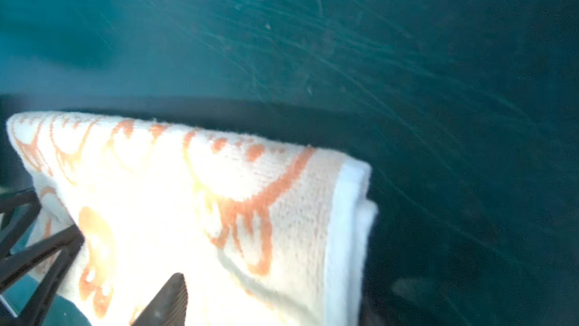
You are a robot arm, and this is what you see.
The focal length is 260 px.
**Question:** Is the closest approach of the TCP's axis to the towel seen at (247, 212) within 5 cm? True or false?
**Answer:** True

